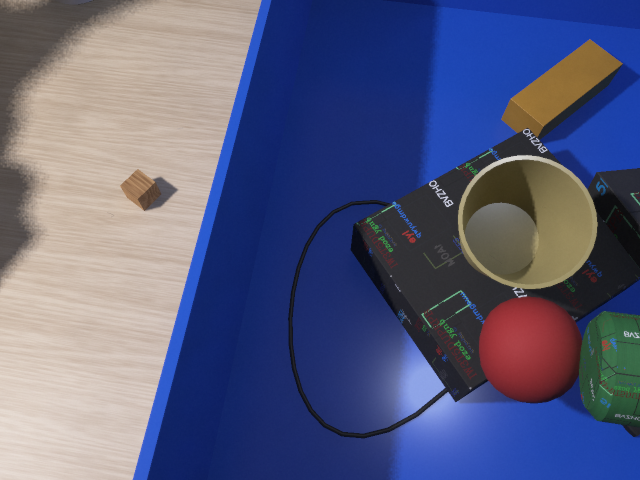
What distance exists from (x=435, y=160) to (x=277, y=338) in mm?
235

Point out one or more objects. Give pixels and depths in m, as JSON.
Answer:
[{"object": "block", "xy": [140, 189], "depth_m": 0.543}]

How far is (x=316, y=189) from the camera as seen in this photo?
0.57m

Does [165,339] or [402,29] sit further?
[402,29]

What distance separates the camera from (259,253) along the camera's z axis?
1.764 feet

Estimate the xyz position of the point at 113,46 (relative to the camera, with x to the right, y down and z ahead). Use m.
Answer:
(-0.228, -0.214, 0.646)

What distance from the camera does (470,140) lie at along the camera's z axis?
1.935 feet

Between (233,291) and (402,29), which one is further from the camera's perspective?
(402,29)

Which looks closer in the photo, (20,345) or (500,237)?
(500,237)

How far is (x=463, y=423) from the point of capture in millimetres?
474

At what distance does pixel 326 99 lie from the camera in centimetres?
61.1

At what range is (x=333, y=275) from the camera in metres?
0.53

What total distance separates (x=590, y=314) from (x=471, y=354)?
5.72 inches

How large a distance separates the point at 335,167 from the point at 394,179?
2.32 inches

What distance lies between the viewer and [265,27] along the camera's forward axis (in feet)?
1.43

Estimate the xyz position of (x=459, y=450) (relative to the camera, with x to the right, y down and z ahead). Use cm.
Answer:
(11.1, 16.8, 46.6)

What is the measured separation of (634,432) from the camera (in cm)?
46.4

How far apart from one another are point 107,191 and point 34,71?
18.0cm
